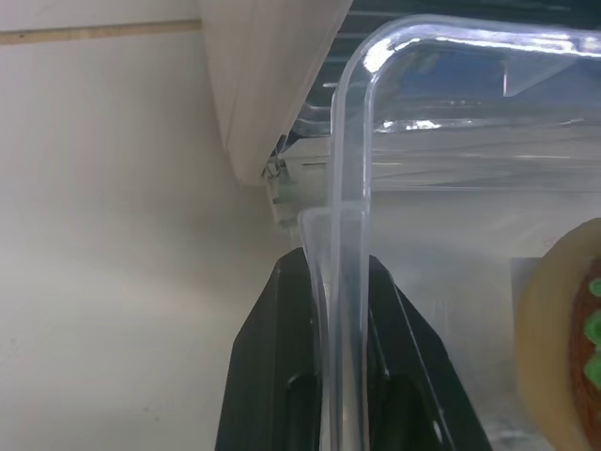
### camera distance: the surface at 353,230 less than the surface at 591,253? Answer in JSON.
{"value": true}

### Q: distance between the surface at 380,362 and the surface at 365,265 in m? Answer in JSON.
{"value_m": 0.020}

### What distance is there between the surface at 577,406 and the surface at 591,253 in m? Answer in JSON.
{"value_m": 0.042}

### How far do you reckon the surface at 343,340 is from the surface at 296,265 in m? Answer in JSON.
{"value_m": 0.018}

### What distance is the surface at 296,265 from the camera at in m? Answer in JSON.
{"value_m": 0.077}

